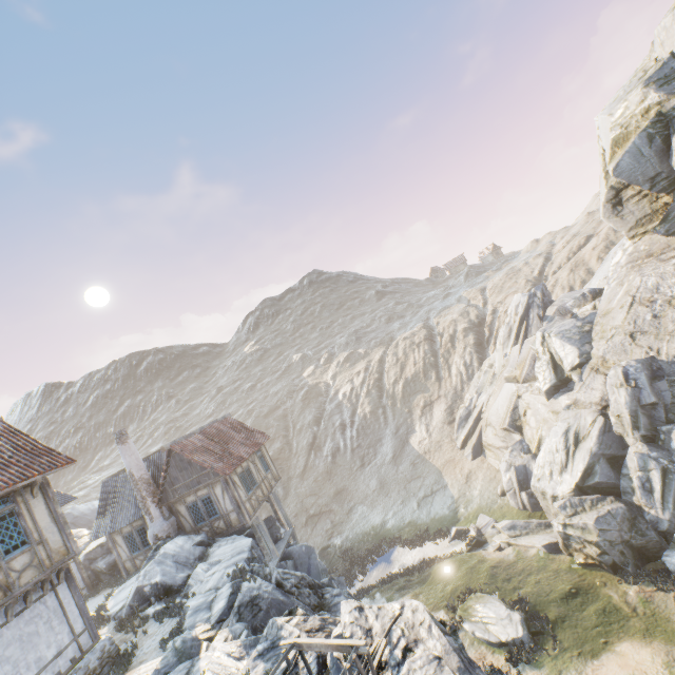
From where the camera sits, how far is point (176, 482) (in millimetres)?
19438

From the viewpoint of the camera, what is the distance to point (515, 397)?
2852 centimetres

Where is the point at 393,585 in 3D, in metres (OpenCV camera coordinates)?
(3.73, 16.42, 22.31)

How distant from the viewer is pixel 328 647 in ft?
18.1

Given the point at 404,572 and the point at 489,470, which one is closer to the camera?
the point at 404,572

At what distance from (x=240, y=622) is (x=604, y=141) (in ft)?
98.3

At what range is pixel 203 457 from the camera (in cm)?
1962

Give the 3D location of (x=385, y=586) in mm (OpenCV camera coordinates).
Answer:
(3213, 16698, 22594)

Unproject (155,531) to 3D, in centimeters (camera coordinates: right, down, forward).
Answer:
(-1015, 1080, 1883)

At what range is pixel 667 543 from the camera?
51.1 feet

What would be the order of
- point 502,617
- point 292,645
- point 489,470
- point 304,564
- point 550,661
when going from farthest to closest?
point 489,470 > point 304,564 > point 502,617 > point 550,661 > point 292,645

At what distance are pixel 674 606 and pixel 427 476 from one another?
69.5ft

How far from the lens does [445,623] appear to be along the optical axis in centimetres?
719

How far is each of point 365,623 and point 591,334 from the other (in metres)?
23.8

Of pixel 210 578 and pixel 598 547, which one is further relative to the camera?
pixel 598 547

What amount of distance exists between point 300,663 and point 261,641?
77.3 inches

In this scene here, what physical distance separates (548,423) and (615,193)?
1556 centimetres

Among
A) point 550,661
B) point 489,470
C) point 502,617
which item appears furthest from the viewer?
point 489,470

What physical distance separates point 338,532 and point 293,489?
11014 millimetres

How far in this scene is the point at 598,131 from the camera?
2355 centimetres

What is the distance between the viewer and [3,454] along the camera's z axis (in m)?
12.0

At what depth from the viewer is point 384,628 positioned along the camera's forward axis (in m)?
6.95

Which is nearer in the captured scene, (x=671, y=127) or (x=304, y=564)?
(x=671, y=127)
